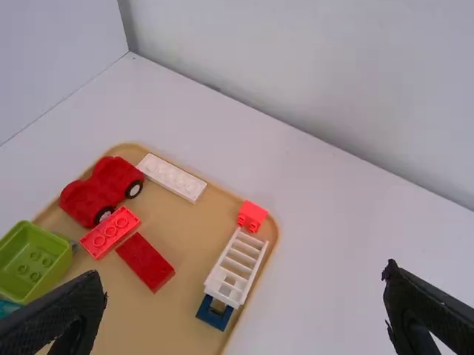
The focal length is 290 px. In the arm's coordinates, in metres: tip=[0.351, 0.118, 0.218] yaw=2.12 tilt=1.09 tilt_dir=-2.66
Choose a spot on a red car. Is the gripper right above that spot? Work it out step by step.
Red car: pixel (102, 189)
Where the gripper would land: below the image
Gap right in the image ≈ -0.149 m
Gap up in the image ≈ 0.172 m
Image right, in the arm's axes = (cos(yaw), sin(yaw)) = (cos(2.12), sin(2.12)) = (-0.522, 0.853)
Image up, in the arm's axes = (-sin(yaw), cos(yaw)) = (-0.853, -0.522)
Move = gap right × image right + gap up × image up = -0.149 × (-0.522, 0.853) + 0.172 × (-0.853, -0.522) = (-0.069, -0.217) m
Target = tip + move = (0.351, 0.118) + (-0.069, -0.217) = (0.282, -0.099) m
Distance to move = √((-0.069)² + (-0.217)²) = 0.228 m
Lined up (within 0.02 m)? 0.228 ≥ 0.02, so no
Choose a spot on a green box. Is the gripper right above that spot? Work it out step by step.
Green box: pixel (32, 260)
Where the gripper would land: below the image
Gap right in the image ≈ -0.202 m
Gap up in the image ≈ 0.084 m
Image right, in the arm's axes = (cos(yaw), sin(yaw)) = (cos(2.12), sin(2.12)) = (-0.522, 0.853)
Image up, in the arm's axes = (-sin(yaw), cos(yaw)) = (-0.853, -0.522)
Move = gap right × image right + gap up × image up = -0.202 × (-0.522, 0.853) + 0.084 × (-0.853, -0.522) = (0.034, -0.216) m
Target = tip + move = (0.351, 0.118) + (0.034, -0.216) = (0.385, -0.098) m
Distance to move = √(0.034² + (-0.216)²) = 0.219 m
Lined up (within 0.02 m)? 0.219 ≥ 0.02, so no
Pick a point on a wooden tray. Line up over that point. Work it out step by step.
Wooden tray: pixel (273, 230)
Where the gripper would land: below the image
Gap right in the image ≈ 0.067 m
Gap up in the image ≈ 0.143 m
Image right, in the arm's axes = (cos(yaw), sin(yaw)) = (cos(2.12), sin(2.12)) = (-0.522, 0.853)
Image up, in the arm's axes = (-sin(yaw), cos(yaw)) = (-0.853, -0.522)
Move = gap right × image right + gap up × image up = 0.067 × (-0.522, 0.853) + 0.143 × (-0.853, -0.522) = (-0.157, -0.017) m
Target = tip + move = (0.351, 0.118) + (-0.157, -0.017) = (0.194, 0.101) m
Distance to move = √((-0.157)² + (-0.017)²) = 0.158 m
Lined up before moving (within 0.02 m)? 0.158 ≥ 0.02, so no
